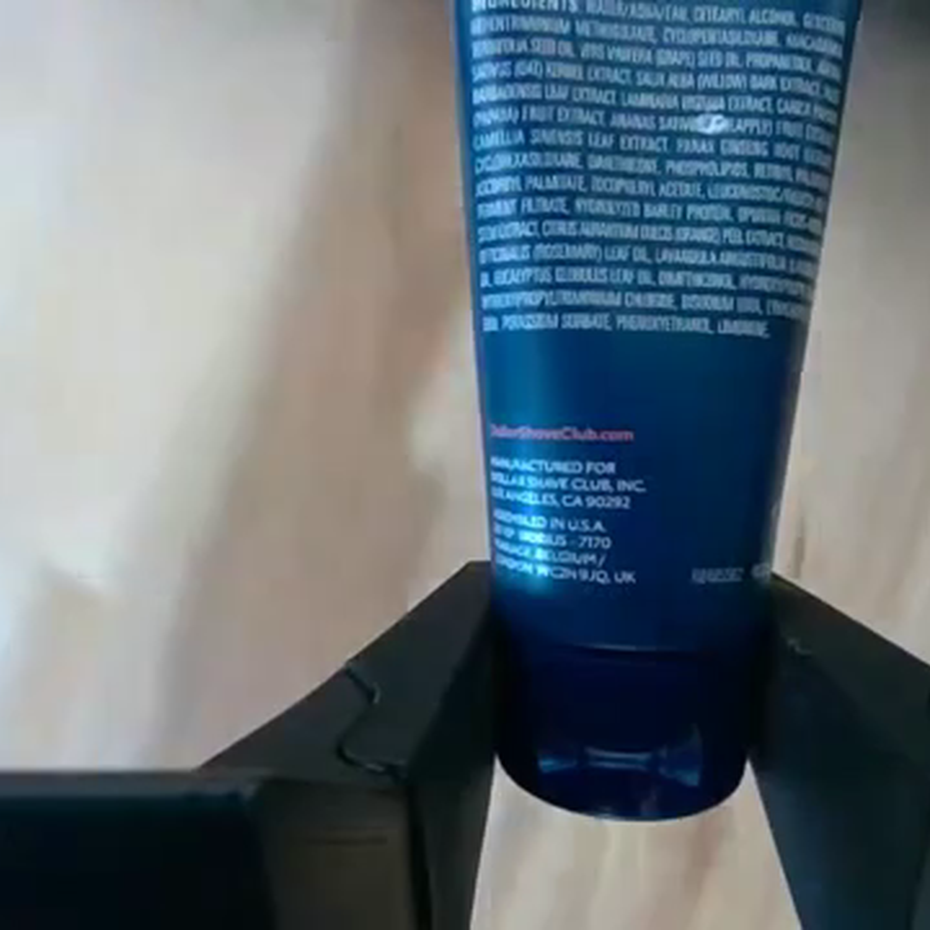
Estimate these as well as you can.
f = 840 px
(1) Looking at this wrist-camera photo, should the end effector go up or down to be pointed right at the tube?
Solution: up
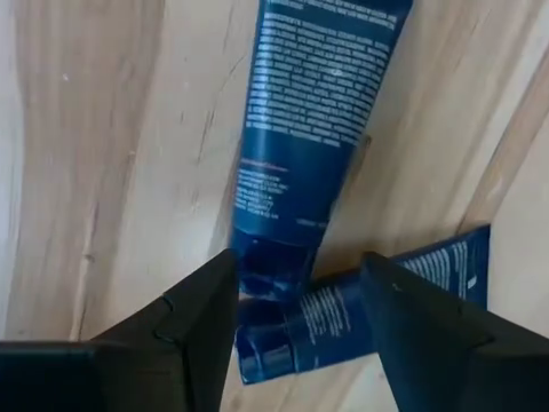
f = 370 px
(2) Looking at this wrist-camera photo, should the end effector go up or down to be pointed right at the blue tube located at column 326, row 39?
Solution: up
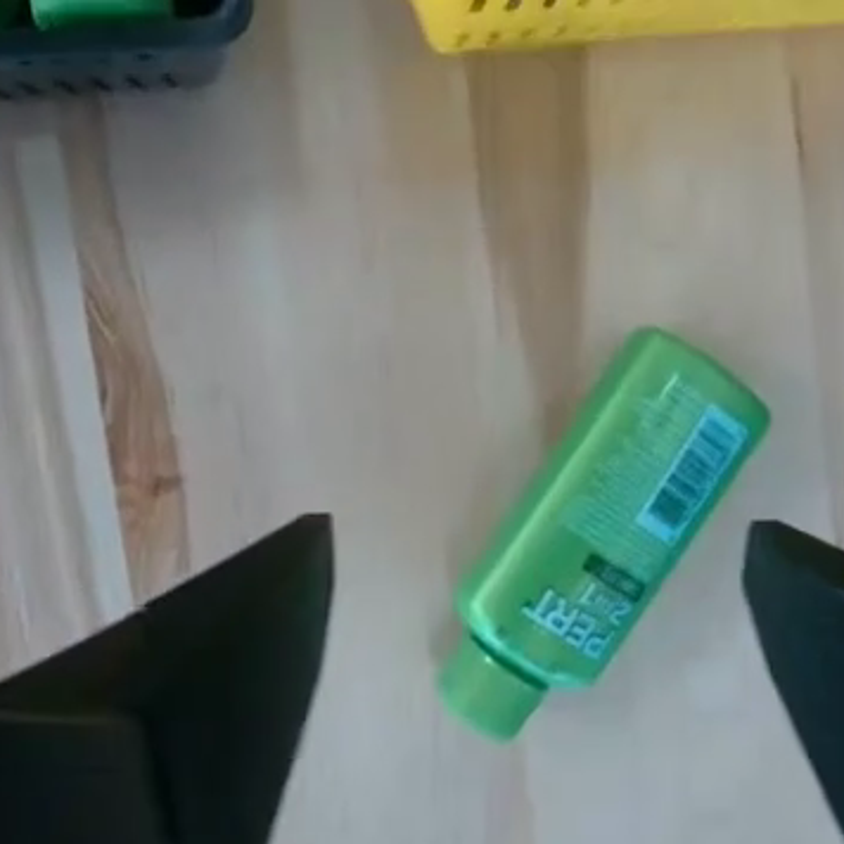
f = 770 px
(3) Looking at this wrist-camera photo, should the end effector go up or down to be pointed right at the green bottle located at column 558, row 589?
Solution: down
